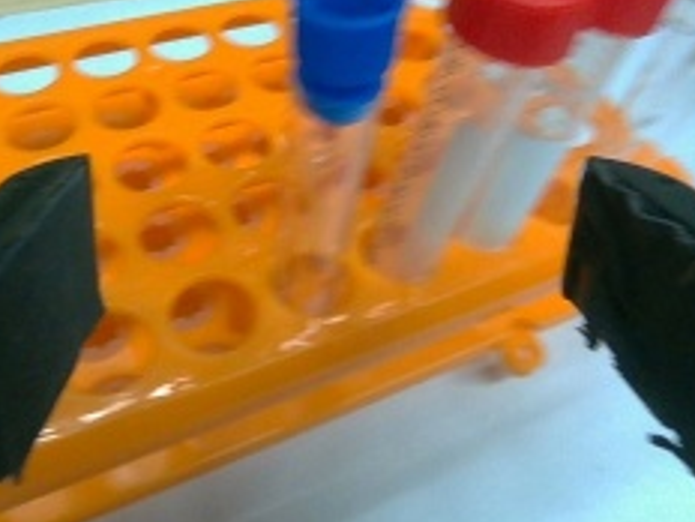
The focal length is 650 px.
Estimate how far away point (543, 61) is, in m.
0.10
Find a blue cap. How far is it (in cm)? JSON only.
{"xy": [348, 1], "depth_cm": 9.2}
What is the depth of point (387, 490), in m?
0.16
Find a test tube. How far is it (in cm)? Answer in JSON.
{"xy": [522, 1], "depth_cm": 9.0}
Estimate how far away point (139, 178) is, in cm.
16.5
